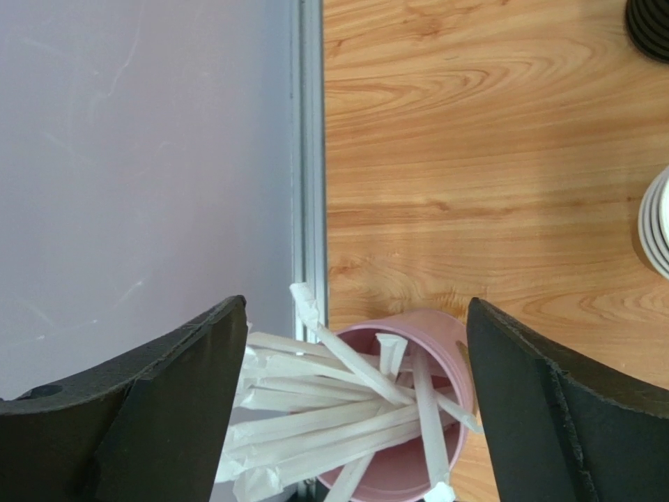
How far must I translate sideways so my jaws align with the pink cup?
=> Right: 24 millimetres.
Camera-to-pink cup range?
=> Approx. 271 millimetres.
